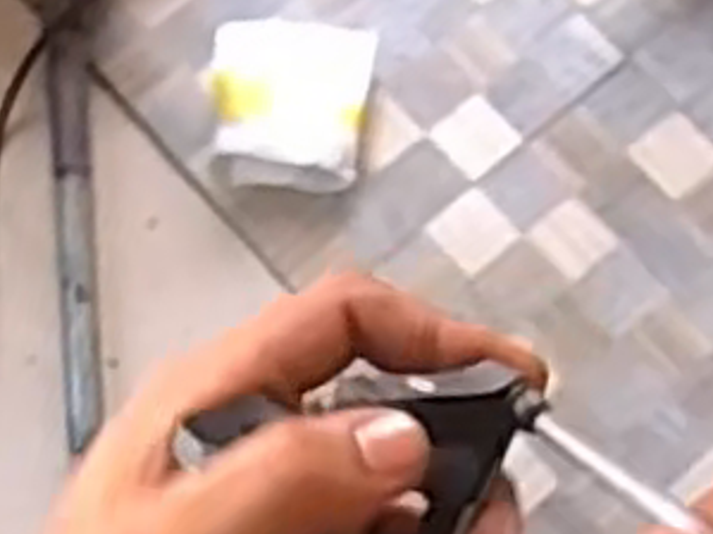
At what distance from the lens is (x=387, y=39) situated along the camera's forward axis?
1588 millimetres

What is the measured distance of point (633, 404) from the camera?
1474 millimetres

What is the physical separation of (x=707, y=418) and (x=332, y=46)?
1.596 feet

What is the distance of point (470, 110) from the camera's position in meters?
1.568

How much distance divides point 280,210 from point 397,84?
6.79 inches

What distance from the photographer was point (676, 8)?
1594mm

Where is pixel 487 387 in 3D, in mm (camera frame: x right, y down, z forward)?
(29, 27, 365)

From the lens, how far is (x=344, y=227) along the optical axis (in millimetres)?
1525

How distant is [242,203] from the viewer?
1.535 metres

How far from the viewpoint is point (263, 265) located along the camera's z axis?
1518mm

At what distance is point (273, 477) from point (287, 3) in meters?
1.309

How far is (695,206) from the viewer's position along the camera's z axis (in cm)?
152.4

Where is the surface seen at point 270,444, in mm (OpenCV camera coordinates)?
(-17, 35, 320)

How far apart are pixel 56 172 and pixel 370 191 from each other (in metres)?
0.296

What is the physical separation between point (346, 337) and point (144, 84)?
122.5 centimetres

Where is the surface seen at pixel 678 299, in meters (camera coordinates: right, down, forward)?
(0.292, 0.029, 1.488)

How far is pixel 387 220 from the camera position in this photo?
1528 mm
